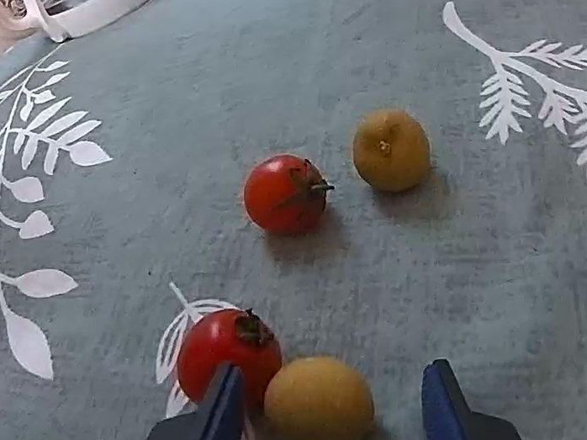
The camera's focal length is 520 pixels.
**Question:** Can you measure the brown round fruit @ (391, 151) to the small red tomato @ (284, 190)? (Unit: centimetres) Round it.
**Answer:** 4

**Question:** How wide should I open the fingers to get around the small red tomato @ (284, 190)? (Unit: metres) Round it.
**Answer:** 0.03

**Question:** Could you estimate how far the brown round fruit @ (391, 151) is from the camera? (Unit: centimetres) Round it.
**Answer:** 16

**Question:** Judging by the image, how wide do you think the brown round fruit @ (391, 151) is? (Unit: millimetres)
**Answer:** 25

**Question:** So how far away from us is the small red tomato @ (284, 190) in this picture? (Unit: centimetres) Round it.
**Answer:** 16

